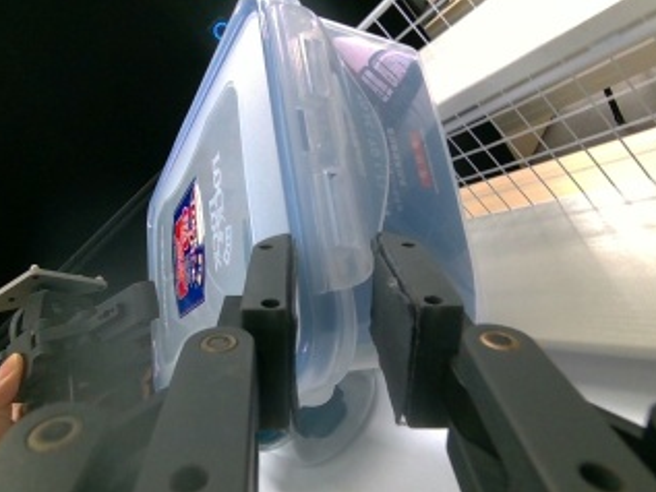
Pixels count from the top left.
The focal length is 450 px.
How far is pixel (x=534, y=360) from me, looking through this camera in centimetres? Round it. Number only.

7

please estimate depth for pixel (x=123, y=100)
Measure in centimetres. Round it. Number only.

132

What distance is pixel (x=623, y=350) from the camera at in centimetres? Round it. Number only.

28

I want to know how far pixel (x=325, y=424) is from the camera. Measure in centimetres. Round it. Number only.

40

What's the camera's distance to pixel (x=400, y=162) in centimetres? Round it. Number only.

17

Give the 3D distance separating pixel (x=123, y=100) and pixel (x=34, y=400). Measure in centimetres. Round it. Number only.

126

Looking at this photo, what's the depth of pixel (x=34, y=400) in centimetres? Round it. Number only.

26

